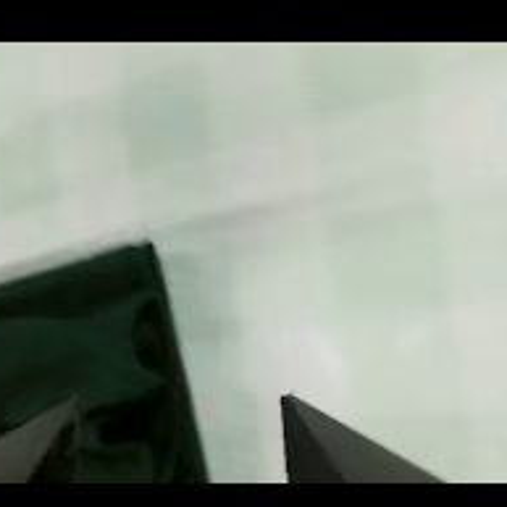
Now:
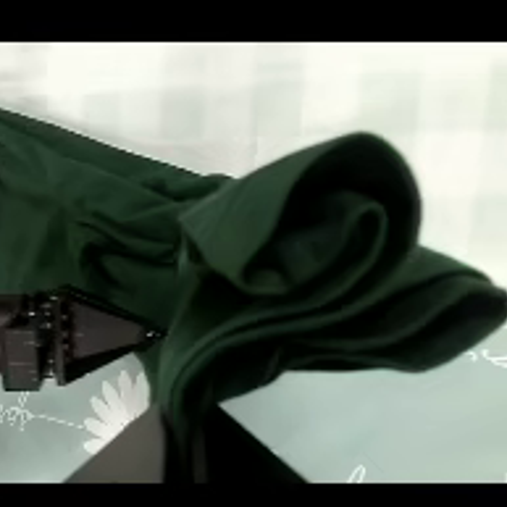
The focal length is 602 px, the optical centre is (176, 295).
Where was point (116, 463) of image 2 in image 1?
on the gripper
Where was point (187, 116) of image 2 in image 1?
out of view
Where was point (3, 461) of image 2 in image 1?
out of view
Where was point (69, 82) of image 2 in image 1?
out of view
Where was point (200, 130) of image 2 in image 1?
out of view
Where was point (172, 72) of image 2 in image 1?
out of view
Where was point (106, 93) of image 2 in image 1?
out of view
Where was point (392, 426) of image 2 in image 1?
out of view
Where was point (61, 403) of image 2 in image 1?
out of view
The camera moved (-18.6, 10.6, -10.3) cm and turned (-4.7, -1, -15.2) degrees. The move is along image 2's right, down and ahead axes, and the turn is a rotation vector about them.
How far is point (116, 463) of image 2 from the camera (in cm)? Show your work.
In image 1: it moves with the camera, so can't triangulate
Depth by eye ≈ 14.0 cm
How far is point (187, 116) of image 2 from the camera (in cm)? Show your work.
In image 1: out of view, so can't triangulate
Depth by eye ≈ 46.6 cm
